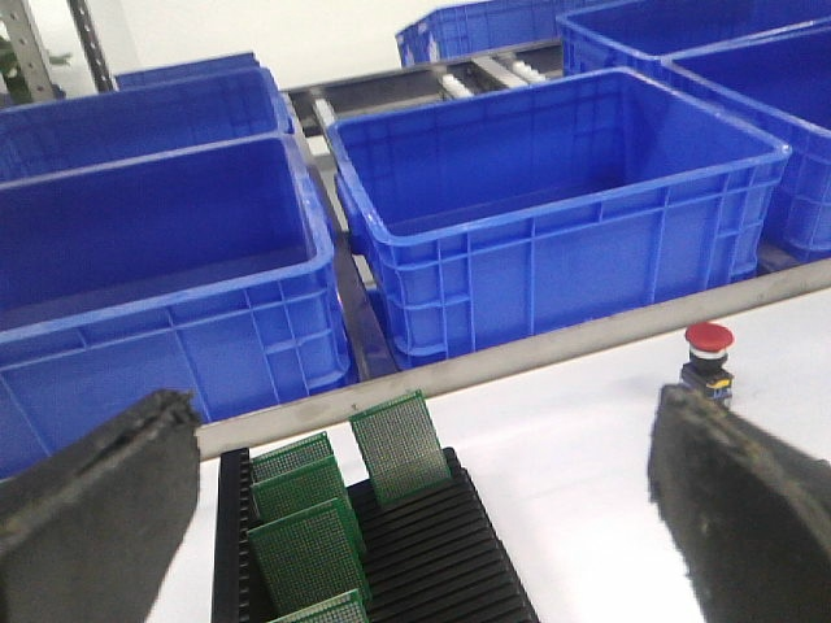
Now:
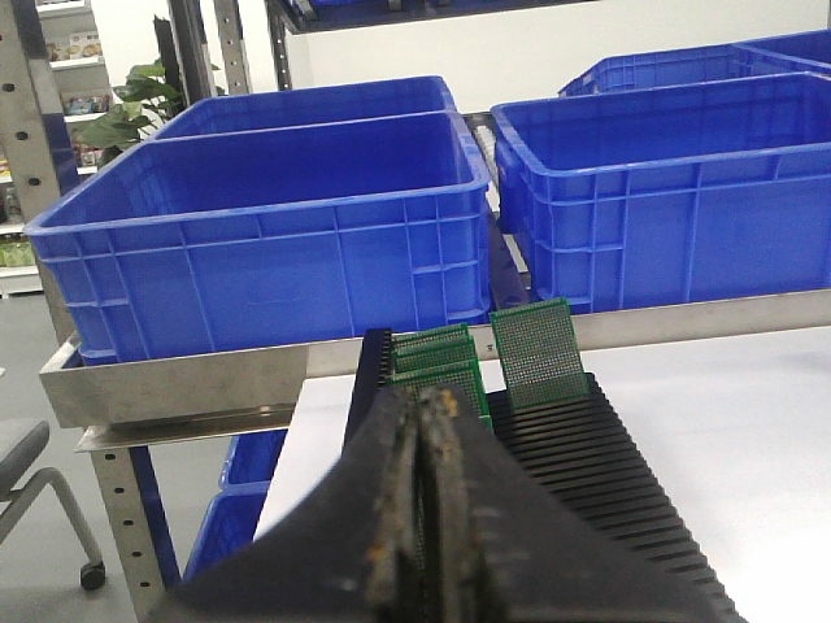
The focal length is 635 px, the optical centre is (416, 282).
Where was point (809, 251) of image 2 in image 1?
[633, 274]
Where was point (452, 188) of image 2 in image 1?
[295, 270]
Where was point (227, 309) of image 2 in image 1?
[61, 420]
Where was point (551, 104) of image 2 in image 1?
[387, 119]
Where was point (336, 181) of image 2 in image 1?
[167, 217]
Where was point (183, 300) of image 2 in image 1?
[6, 420]
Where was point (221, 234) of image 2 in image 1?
[37, 350]
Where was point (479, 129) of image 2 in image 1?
[319, 105]
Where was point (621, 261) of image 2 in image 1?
[470, 309]
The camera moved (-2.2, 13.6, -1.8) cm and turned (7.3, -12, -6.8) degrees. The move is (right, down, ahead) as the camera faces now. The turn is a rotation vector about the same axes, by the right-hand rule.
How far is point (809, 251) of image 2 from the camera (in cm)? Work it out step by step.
Same point in image 1: (633, 274)
Lens distortion: small
Corrected for the turn = (633, 274) rotated by (-7.3, 12, 6.8) degrees = (793, 396)
Parallax in y = 396 − 251 = 145 px
Pixels from centre = 396 − 282 = 114 px
Depth = (focal length × move down − pixels from centre × move ahead) ÷ parallax = (635 × 13.6 − 114 × (-1.8)) ÷ 145 = (8636 − (-205.2)) ÷ 145 = 8841.2 ÷ 145 = 61.0 cm
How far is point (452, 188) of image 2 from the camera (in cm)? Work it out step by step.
Same point in image 1: (295, 270)
Lens distortion: small
Corrected for the turn = (295, 270) rotated by (-7.3, 12, 6.8) degrees = (426, 345)
Parallax in y = 345 − 188 = 157 px
Pixels from centre = 345 − 282 = 63 px
Depth = (focal length × move down − pixels from centre × move ahead) ÷ parallax = (635 × 13.6 − 63 × (-1.8)) ÷ 157 = (8636 − (-113.4)) ÷ 157 = 8749.4 ÷ 157 = 55.7 cm
